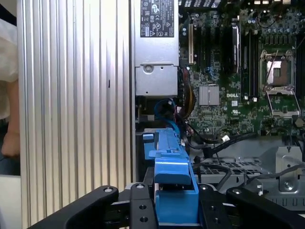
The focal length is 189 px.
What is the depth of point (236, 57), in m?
0.34
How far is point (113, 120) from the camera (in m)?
0.45
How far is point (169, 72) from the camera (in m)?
0.28
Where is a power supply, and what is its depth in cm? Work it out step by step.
Location: (154, 71)
Endpoints: (134, 48), (178, 48)
Size in pixels = 178 − 134 = 44 px
True size ≈ 6.5 cm
Depth = focal length × true size / size in pixels = 189 × 6.5 / 44 = 27.9 cm
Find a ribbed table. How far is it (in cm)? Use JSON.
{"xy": [71, 95], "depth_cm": 44.4}
